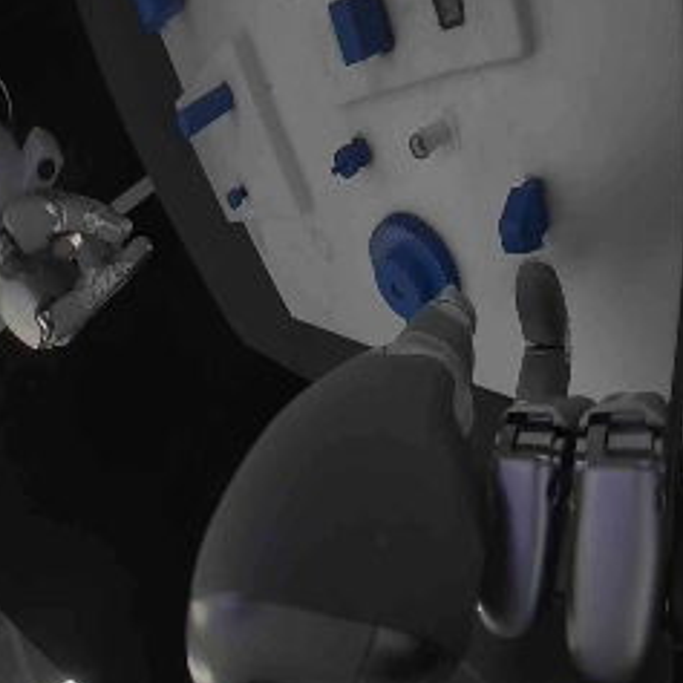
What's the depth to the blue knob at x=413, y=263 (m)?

0.196 m

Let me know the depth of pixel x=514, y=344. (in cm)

19.2 cm

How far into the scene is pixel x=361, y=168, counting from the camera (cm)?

20.7 cm

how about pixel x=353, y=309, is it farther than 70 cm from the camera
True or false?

false

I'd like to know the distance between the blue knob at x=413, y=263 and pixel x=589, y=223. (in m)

0.092 m

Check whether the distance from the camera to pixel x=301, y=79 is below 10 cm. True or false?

false

